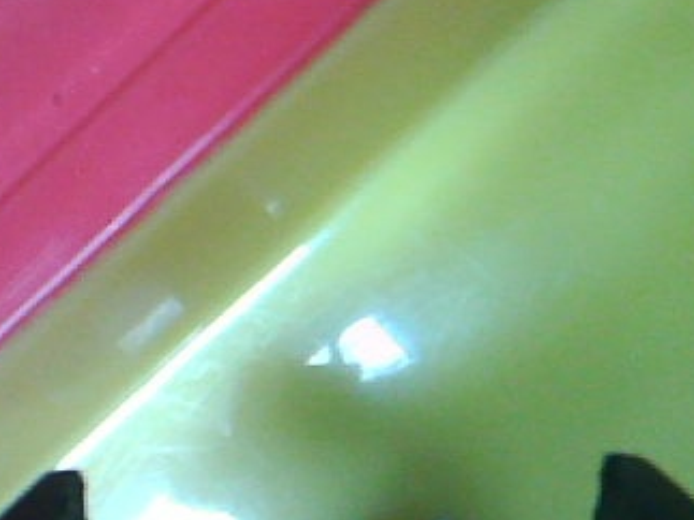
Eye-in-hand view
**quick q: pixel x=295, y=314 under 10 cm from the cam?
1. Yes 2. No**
2.

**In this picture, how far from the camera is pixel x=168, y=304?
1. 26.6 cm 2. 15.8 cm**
2.

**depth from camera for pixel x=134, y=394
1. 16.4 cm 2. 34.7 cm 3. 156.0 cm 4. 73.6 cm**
1.

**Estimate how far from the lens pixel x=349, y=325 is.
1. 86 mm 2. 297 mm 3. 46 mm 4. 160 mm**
4.

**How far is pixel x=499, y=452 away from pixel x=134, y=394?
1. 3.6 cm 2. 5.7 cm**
2.

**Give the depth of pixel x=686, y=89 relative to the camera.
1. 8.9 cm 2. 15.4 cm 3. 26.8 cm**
2.

